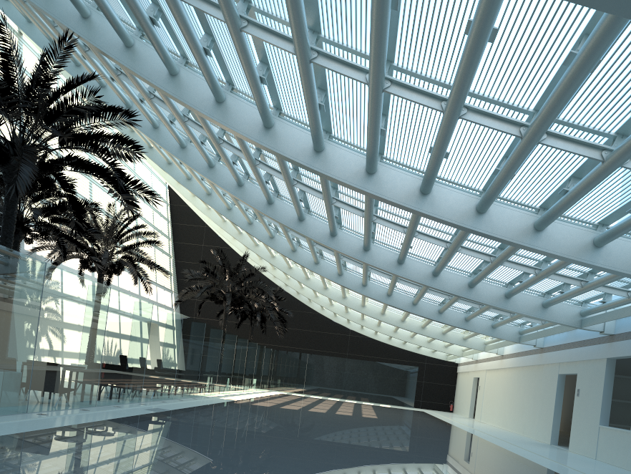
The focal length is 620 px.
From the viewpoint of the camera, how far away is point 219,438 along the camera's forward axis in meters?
10.5

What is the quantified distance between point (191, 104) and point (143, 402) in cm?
841

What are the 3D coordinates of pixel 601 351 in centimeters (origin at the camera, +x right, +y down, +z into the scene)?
(752, 298, 1634)

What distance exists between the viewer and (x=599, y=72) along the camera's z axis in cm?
662

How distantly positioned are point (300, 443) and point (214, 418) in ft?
12.4

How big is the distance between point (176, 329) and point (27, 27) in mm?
9339

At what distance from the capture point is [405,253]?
50.1 feet

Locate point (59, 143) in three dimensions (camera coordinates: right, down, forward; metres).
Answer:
(-4.68, -1.67, 11.86)

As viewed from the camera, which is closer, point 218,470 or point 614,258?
point 218,470

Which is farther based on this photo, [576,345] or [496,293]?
[576,345]

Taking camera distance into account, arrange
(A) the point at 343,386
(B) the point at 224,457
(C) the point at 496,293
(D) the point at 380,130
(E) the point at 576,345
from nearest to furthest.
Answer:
(B) the point at 224,457 < (D) the point at 380,130 < (C) the point at 496,293 < (E) the point at 576,345 < (A) the point at 343,386

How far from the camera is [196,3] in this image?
8.38 m

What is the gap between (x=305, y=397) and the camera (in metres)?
36.5

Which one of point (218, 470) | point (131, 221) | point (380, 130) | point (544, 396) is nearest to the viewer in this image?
point (218, 470)

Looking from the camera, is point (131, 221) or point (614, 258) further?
point (131, 221)

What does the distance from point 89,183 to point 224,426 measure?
20350mm

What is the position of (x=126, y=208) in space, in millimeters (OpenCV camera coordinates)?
(-3364, -498, 11337)

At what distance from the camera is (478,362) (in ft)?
108

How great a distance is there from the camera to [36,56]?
26925 mm

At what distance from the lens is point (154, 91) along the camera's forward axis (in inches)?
587

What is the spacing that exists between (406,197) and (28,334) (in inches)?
265

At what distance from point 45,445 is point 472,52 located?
6626 mm

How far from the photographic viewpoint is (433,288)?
646 inches
